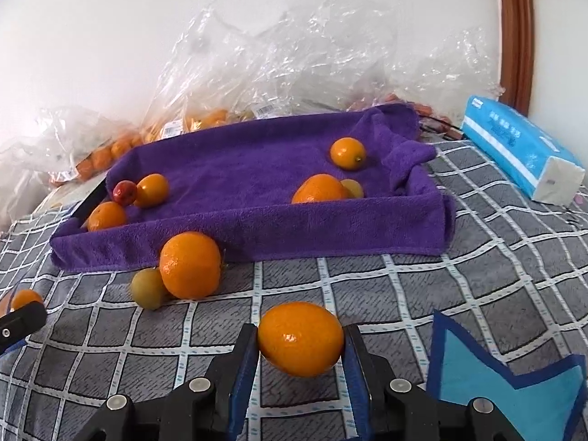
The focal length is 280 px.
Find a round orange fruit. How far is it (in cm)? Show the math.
Pixel: (298, 336)
Edge pixels: (257, 339), (343, 339)
Apparent span = 343 - 257 = 86 px
Physical span: about 3.4 cm
Depth = focal length * physical span / apparent span = 280 * 3.4 / 86 = 11.1 cm
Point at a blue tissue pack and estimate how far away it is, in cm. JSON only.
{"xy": [501, 130], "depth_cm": 22.3}
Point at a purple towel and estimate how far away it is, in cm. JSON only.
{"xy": [235, 177], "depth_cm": 27.3}
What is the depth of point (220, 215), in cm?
17.0
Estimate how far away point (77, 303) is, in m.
0.17
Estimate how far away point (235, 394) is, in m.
0.07
